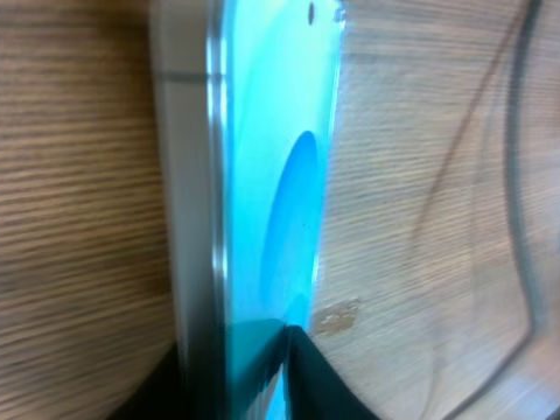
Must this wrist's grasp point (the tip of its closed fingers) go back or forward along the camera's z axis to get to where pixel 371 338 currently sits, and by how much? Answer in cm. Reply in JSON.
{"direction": "forward", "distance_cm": 7.8}

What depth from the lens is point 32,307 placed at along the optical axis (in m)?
0.08

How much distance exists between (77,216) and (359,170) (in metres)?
0.08

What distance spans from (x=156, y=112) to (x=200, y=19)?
0.069ft

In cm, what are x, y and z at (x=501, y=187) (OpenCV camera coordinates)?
(10.3, -1.1, 18.5)

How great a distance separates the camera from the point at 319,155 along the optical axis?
0.334 ft

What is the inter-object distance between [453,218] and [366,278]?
0.168 feet

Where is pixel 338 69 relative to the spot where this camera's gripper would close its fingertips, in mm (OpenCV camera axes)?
(25, -72, 8)

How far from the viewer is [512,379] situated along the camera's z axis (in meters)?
0.34

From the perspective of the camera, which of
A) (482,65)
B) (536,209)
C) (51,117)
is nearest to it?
(51,117)

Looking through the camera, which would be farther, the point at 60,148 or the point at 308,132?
the point at 308,132

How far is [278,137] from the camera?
0.276 ft

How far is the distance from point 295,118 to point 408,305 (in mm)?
126

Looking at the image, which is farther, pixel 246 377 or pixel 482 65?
pixel 482 65

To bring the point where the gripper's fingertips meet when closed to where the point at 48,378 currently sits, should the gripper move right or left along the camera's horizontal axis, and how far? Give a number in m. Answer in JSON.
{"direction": "left", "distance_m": 0.049}

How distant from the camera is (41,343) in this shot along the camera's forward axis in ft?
0.28

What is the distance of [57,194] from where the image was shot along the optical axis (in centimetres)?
7.5

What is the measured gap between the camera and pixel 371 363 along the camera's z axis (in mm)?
182

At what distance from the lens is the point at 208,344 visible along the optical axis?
3.21 inches

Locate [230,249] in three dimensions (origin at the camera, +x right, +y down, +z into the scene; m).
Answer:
(-0.011, 0.009, 0.082)

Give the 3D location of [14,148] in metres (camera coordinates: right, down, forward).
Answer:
(-0.050, -0.012, 0.067)

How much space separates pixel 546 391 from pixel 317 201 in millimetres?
487

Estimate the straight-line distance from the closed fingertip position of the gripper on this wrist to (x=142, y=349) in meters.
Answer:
0.03

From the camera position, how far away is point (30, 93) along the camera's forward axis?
6.6 cm

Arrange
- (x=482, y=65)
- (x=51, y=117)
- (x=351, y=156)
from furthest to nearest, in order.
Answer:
1. (x=482, y=65)
2. (x=351, y=156)
3. (x=51, y=117)

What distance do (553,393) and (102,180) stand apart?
57.8cm
